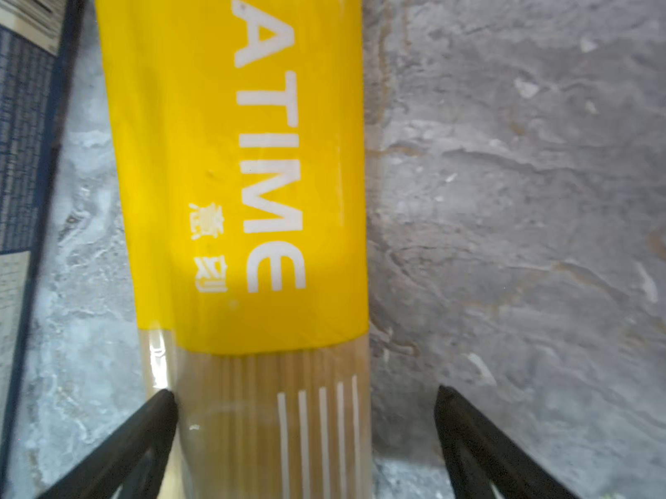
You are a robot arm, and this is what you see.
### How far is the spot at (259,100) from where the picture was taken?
6.9 cm.

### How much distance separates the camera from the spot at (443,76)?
9.4 cm.

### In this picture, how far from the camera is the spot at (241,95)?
6.8 cm.

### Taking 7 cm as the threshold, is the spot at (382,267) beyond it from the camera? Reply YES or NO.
YES.

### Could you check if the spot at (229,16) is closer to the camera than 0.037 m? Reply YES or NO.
NO.

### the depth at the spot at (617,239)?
9.7 cm.

